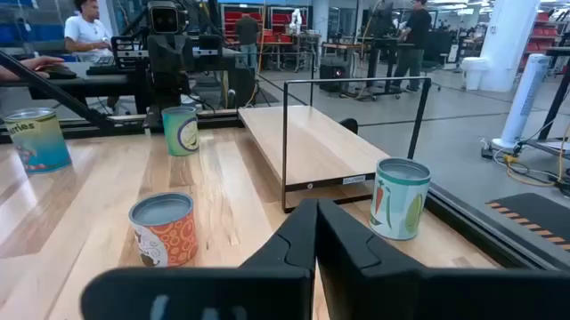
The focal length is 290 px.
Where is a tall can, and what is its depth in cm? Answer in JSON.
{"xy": [179, 116], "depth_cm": 54.5}
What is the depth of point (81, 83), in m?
1.007
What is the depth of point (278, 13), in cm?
457.1
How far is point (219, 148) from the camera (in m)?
0.622
